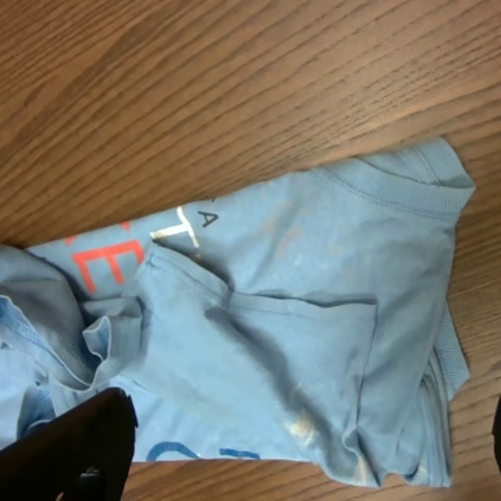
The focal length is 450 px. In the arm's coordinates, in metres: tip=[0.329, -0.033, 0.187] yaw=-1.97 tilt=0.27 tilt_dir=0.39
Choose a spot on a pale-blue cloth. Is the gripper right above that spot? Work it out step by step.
Pale-blue cloth: at (248, 305)
Going straight down, the gripper lands at: (374, 238)
Offset right in the picture: about -0.081 m
Offset up in the picture: about -0.049 m
Picture right, in the arm's axes = (cos(yaw), sin(yaw)) = (cos(-1.97), sin(-1.97)) = (-0.389, -0.921)
Picture up, in the arm's axes = (-sin(yaw), cos(yaw)) = (0.921, -0.389)
Move = offset right * picture right + offset up * picture up = -0.081 * (-0.389, -0.921) + (-0.049) * (0.921, -0.389) = (-0.014, 0.094) m
New position = tip + move = (0.329, -0.033) + (-0.014, 0.094) = (0.315, 0.061) m
Length of the move = sqrt((-0.014)^2 + 0.094^2) = 0.095 m
Lined up (within 0.02 m)? 0.095 >= 0.02, so no
